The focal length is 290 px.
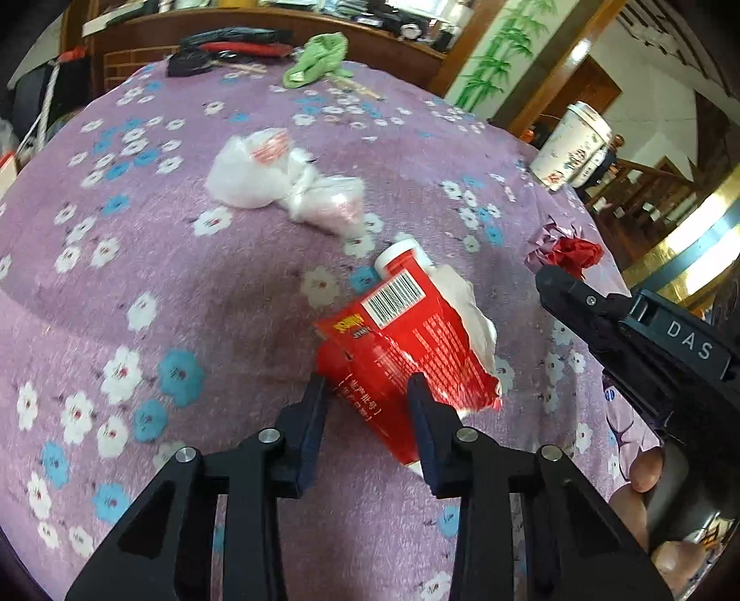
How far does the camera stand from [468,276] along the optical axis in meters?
0.206

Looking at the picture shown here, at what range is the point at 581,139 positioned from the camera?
30.8cm

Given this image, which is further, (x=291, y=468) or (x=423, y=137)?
(x=423, y=137)

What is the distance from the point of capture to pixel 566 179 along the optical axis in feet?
1.269

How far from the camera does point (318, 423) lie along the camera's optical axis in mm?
89

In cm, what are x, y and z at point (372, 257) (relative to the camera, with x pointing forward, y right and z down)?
(17.8, 0.2, -3.2)

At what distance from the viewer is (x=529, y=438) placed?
0.156 metres

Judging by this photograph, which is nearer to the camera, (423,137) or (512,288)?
(512,288)

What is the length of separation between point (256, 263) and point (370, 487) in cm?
12.9

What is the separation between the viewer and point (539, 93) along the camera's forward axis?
19.23 inches

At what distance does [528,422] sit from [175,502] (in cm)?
19.8

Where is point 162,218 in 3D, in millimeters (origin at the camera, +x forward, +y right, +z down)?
(136, -127, -55)

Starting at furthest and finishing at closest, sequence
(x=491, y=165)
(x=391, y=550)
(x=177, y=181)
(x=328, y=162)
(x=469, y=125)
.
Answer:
(x=469, y=125) → (x=491, y=165) → (x=328, y=162) → (x=177, y=181) → (x=391, y=550)

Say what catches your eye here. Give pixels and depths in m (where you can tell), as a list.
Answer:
- torn red packet (407, 341): 0.121 m
- red wrapper (576, 255): 0.130 m
- green cloth (318, 54)
- white bottle (402, 253)
- purple flowered tablecloth (138, 260): 0.120 m
- knotted white plastic bag (277, 181): 0.144 m

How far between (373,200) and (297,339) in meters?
0.125

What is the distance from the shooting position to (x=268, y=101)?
0.778 ft

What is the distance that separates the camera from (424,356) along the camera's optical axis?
121 millimetres

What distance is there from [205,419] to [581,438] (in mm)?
270
